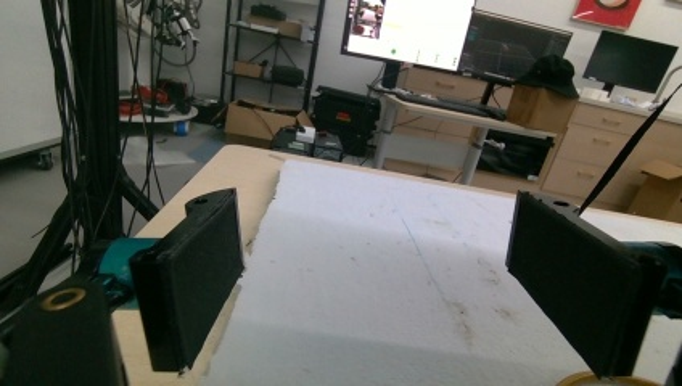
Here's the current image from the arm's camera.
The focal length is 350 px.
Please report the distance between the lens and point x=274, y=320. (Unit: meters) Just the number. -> 0.21
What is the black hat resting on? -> The black hat is on top of a brown cardboard box.
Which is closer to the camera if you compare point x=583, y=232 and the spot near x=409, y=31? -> point x=583, y=232
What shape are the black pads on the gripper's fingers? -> Flat and roughly rectangular
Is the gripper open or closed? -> Open
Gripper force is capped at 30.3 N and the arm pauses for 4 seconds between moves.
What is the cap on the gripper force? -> The gripper force is capped at 30.3 N.
